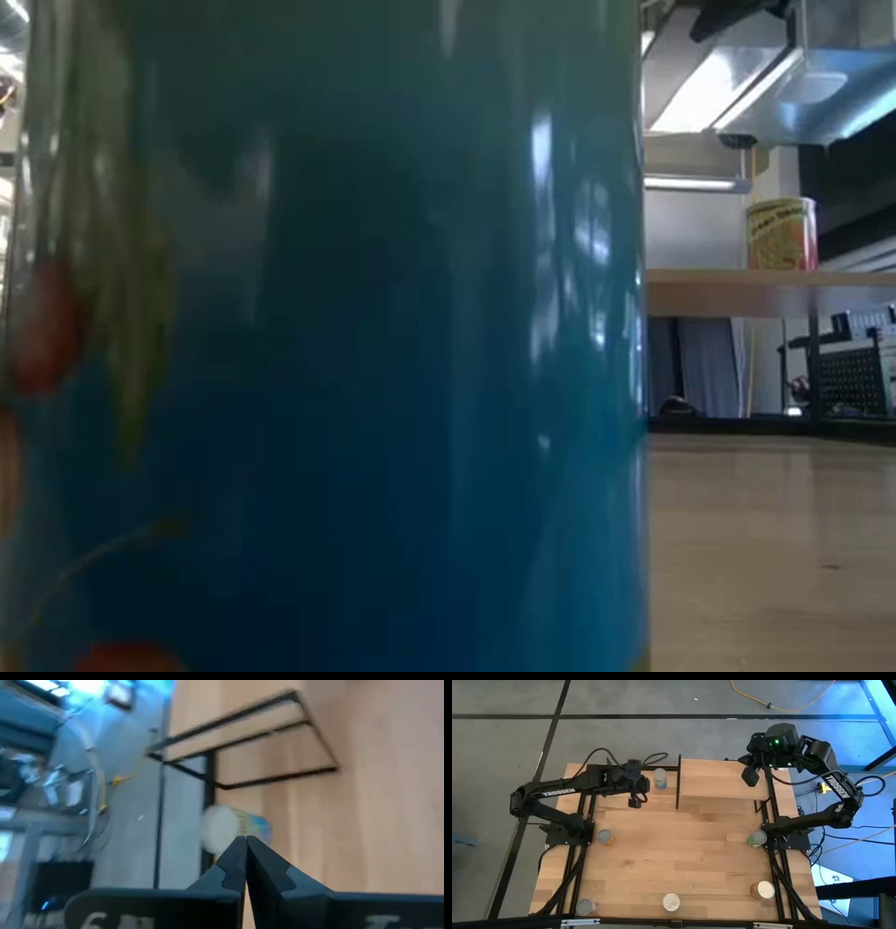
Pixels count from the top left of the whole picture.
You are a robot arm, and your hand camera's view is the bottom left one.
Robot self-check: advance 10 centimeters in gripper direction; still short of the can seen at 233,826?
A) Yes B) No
A)
